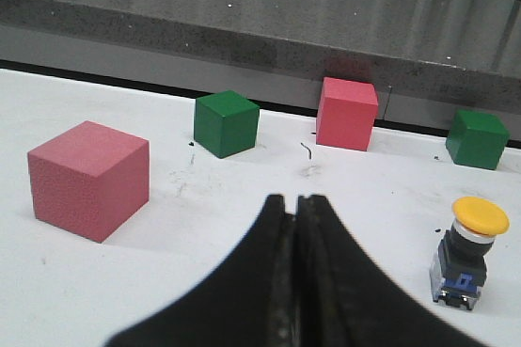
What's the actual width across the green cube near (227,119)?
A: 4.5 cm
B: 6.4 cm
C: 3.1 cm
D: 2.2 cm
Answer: B
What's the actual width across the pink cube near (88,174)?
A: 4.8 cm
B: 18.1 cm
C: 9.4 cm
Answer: C
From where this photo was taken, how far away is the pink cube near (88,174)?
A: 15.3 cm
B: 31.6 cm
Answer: B
